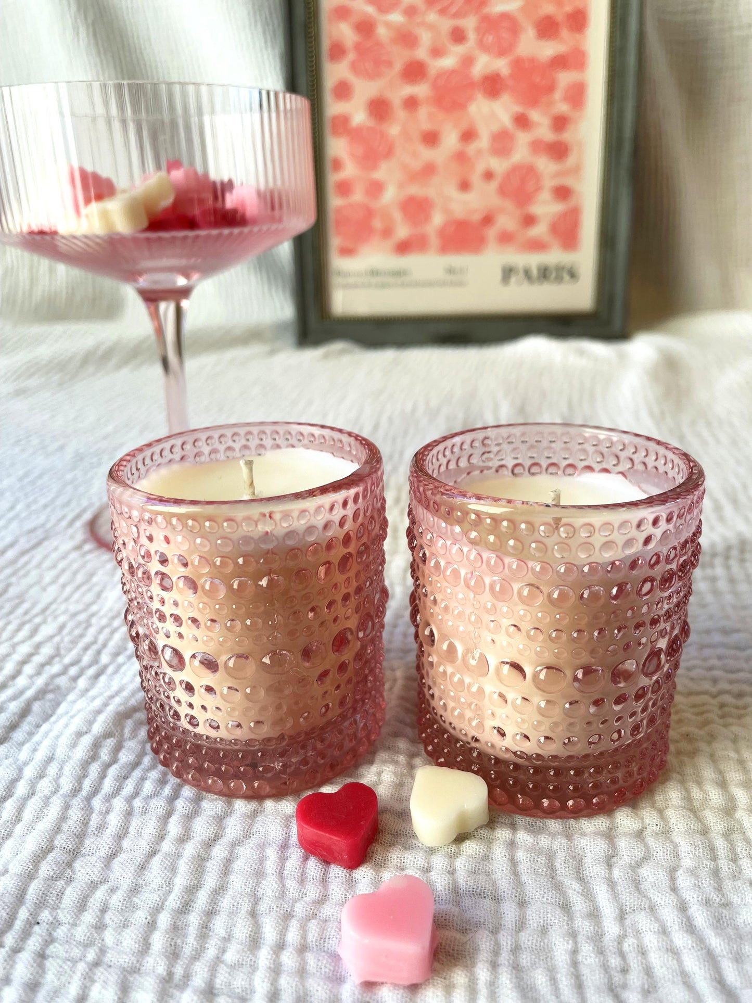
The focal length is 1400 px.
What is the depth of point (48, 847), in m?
0.353
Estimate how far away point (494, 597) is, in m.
0.347
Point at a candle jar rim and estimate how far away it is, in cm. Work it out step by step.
Location: (637, 504)
Edges: (410, 464), (703, 475)
Size in pixels = √((703 - 410)² + (475 - 464)²) = 293 px
Actual size ≈ 7.4 cm
Depth = focal length · actual size / size in pixels = 1400 · 7.4 / 293 = 35.4 cm
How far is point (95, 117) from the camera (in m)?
0.511
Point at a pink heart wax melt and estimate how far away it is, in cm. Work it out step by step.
Location: (390, 933)
Edges: (371, 981), (412, 877)
Size in pixels = √((412 - 371)² + (981 - 877)²) = 112 px
Actual size ≈ 2.5 cm
Depth = focal length · actual size / size in pixels = 1400 · 2.5 / 112 = 31.2 cm
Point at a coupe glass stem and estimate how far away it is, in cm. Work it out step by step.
Location: (171, 356)
Edges: (165, 300), (178, 431)
Size in pixels = √((178 - 165)² + (431 - 300)²) = 132 px
Actual size ≈ 5.4 cm
Depth = focal length · actual size / size in pixels = 1400 · 5.4 / 132 = 57.3 cm
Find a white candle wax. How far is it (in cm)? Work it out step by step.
Location: (232, 479)
Edges: (138, 486), (357, 465)
Size in pixels = √((357 - 138)² + (486 - 465)²) = 220 px
Actual size ≈ 6.2 cm
Depth = focal length · actual size / size in pixels = 1400 · 6.2 / 220 = 39.5 cm
